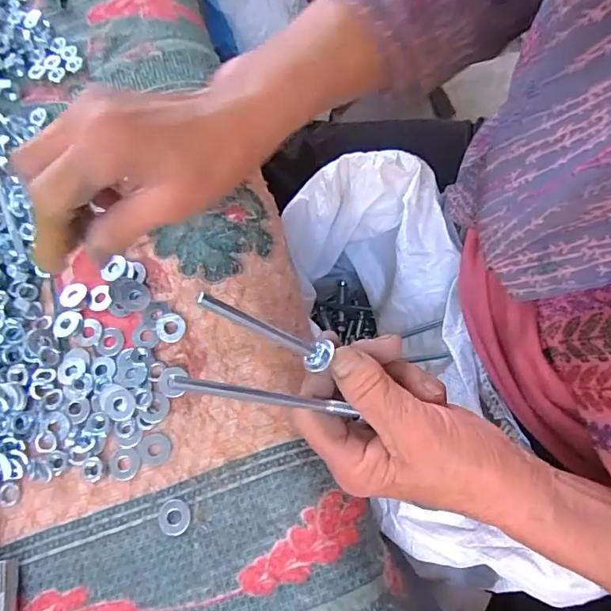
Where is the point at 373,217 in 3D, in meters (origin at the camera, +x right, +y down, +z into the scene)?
(0.059, -0.072, 0.420)

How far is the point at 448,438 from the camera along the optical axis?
0.697 ft

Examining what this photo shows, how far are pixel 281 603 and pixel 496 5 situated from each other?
0.365 meters

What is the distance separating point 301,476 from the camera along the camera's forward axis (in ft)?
0.807

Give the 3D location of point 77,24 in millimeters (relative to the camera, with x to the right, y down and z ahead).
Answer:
(-178, -214, 396)

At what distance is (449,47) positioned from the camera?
0.323 metres

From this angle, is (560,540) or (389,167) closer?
(560,540)

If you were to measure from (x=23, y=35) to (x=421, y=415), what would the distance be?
16.00 inches

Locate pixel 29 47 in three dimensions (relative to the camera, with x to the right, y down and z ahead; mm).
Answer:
(-210, -192, 384)

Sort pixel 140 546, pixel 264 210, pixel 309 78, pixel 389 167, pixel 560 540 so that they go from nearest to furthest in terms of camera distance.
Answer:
pixel 560 540 < pixel 140 546 < pixel 309 78 < pixel 264 210 < pixel 389 167

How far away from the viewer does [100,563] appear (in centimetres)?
23.5

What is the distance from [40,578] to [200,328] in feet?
0.541

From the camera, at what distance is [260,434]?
255 mm

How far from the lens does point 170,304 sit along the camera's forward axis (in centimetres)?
30.2

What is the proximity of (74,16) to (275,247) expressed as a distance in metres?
0.252

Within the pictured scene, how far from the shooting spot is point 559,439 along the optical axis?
297 millimetres

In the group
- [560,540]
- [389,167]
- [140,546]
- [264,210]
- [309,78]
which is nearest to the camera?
[560,540]

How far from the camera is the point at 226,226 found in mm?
319

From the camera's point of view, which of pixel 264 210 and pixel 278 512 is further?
pixel 264 210

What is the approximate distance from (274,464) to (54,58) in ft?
1.135

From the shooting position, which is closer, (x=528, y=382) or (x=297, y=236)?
(x=528, y=382)

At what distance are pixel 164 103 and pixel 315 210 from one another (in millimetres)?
188

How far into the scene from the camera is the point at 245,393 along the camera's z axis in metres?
0.210
